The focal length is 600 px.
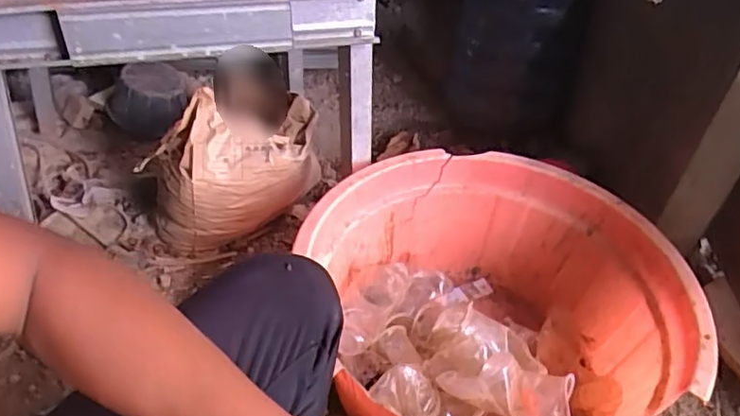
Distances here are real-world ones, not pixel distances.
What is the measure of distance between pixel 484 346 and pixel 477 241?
0.270 metres

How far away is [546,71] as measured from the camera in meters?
1.331

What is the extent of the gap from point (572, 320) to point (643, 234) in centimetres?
18.1

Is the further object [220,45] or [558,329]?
[558,329]

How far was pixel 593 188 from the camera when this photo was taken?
0.987 metres

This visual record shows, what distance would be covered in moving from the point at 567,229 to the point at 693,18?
1.534 feet

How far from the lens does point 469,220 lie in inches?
41.90

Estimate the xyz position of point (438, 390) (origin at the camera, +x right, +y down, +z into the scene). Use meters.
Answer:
(0.092, 0.244, 0.780)

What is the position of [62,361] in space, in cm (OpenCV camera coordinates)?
(-17.9, 9.0, 33.9)

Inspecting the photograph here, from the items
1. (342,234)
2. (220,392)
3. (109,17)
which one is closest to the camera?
(220,392)

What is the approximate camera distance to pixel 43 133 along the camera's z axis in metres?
1.469

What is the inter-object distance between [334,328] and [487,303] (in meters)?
0.611

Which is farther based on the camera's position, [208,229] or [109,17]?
[208,229]

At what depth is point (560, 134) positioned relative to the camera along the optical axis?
1.350 m

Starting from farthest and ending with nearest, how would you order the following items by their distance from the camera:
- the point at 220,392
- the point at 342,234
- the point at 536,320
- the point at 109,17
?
the point at 536,320 → the point at 342,234 → the point at 109,17 → the point at 220,392

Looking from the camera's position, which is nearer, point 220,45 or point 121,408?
point 121,408

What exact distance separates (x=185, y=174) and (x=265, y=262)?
0.559 metres

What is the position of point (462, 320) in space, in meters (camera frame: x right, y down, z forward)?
(0.136, 0.169, 0.872)

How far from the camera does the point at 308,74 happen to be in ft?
5.535

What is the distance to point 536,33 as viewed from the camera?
129.3 cm

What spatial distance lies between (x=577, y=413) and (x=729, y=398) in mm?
335

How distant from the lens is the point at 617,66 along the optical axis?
4.067ft

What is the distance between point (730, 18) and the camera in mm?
1078
